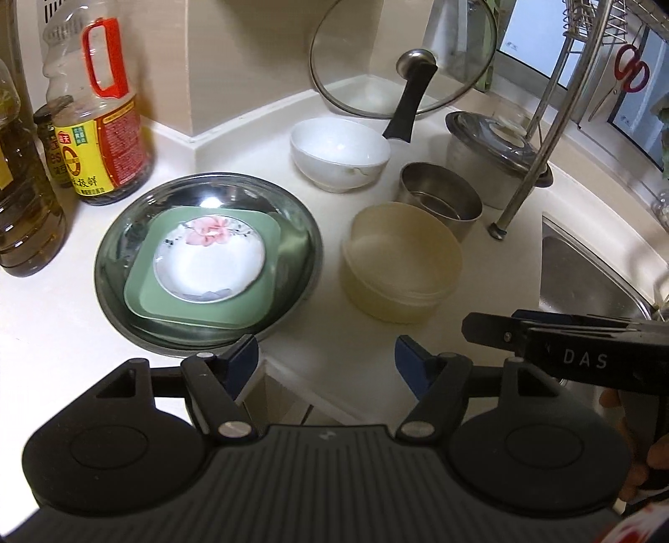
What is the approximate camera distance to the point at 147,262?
0.279m

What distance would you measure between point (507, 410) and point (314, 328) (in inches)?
8.78

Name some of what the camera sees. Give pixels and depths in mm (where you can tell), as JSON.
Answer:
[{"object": "sink", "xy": [586, 272], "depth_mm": 484}, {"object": "green dish", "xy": [256, 298], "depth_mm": 262}, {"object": "steel pot", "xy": [438, 201], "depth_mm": 418}, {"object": "steel plate", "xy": [126, 234], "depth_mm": 273}, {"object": "cream bowl", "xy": [400, 267], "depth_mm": 334}, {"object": "counter", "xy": [58, 334]}]

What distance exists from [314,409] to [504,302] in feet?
0.835

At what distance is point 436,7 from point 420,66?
0.253 meters

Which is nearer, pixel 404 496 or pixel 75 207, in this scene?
pixel 404 496

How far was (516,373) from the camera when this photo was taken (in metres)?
0.078

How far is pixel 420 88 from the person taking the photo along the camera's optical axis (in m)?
0.440

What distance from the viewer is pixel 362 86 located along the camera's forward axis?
62.0cm

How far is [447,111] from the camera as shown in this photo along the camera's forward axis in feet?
1.960

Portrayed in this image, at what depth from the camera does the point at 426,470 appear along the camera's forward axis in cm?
4.6

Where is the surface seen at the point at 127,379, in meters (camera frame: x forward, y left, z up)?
(0.078, 0.062, -0.036)

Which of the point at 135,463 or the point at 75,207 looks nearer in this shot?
the point at 135,463

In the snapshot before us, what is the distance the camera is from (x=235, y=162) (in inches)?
16.05

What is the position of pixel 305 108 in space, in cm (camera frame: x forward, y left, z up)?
(48.7, 3.6, 26.7)

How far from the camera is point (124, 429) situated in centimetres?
5.2

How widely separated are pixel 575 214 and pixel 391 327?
561mm

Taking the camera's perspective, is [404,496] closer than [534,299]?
Yes
